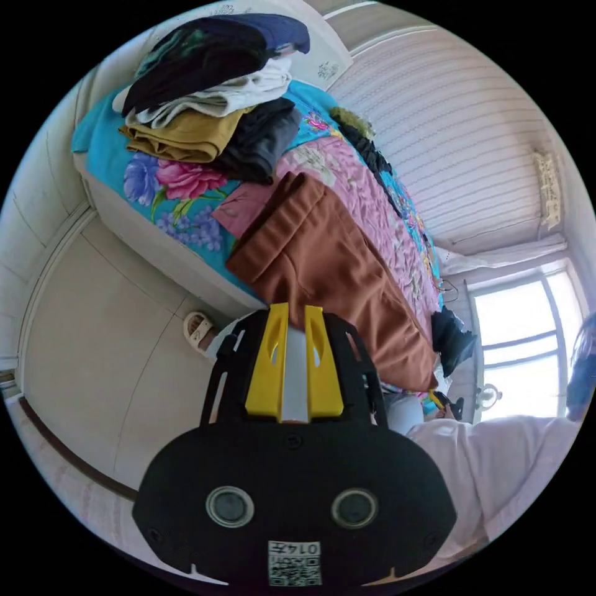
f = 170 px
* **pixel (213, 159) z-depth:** 18.7 centimetres.
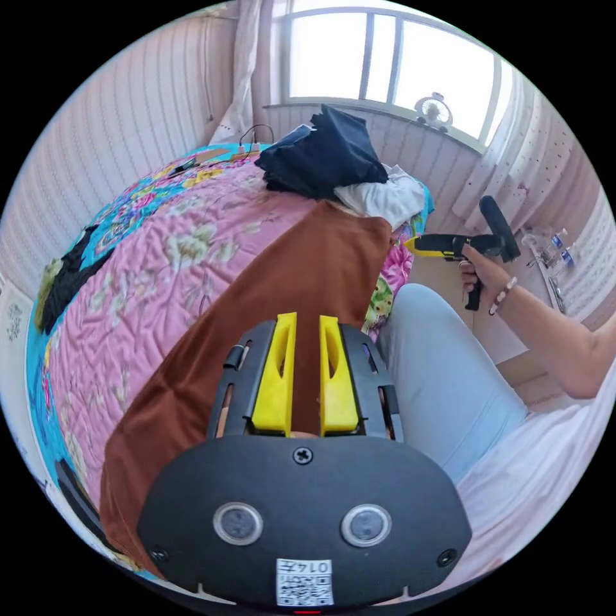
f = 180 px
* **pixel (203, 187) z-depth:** 59.1 centimetres.
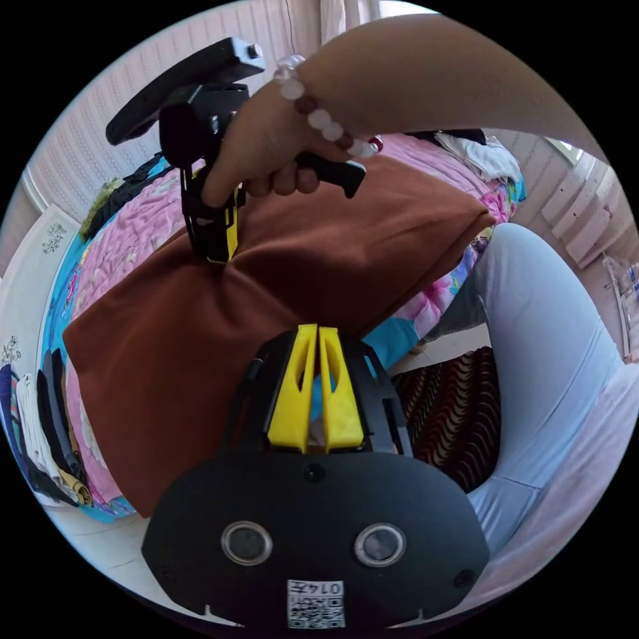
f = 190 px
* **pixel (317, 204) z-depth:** 19.5 centimetres.
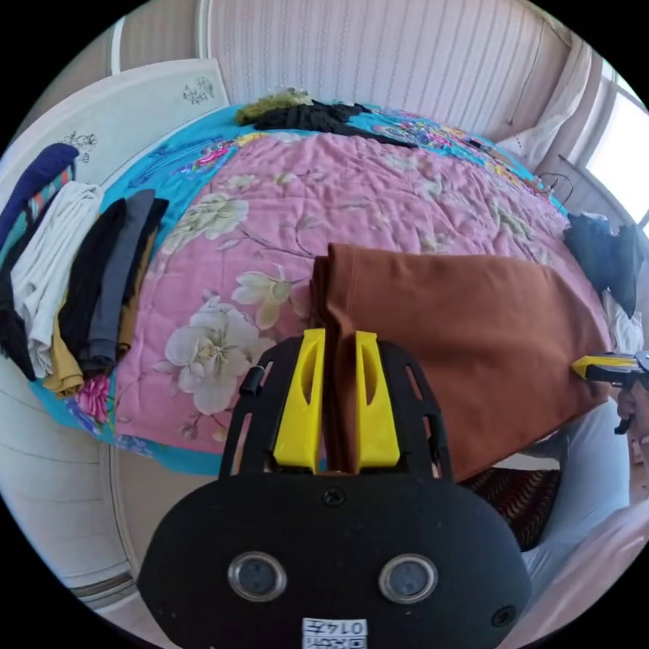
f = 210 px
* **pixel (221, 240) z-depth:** 28.8 centimetres.
